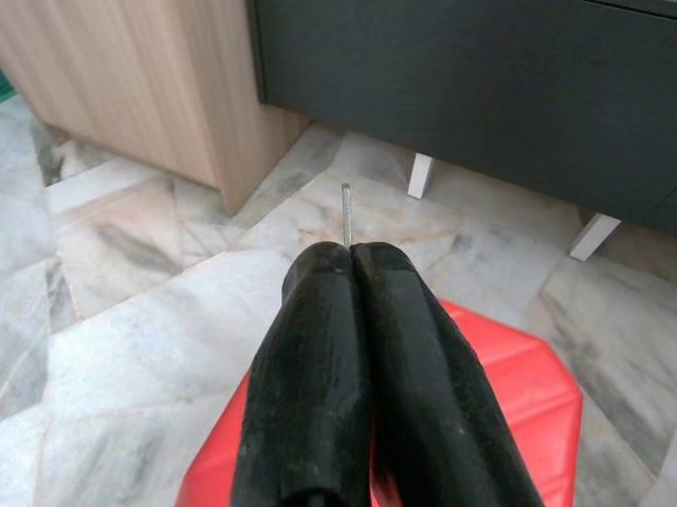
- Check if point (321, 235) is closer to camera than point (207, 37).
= no
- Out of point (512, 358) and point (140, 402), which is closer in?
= point (512, 358)
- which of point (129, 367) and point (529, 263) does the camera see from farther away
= point (529, 263)
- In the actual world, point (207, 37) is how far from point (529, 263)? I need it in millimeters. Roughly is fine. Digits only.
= 760
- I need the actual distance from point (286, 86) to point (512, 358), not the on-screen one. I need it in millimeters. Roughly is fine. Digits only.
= 673
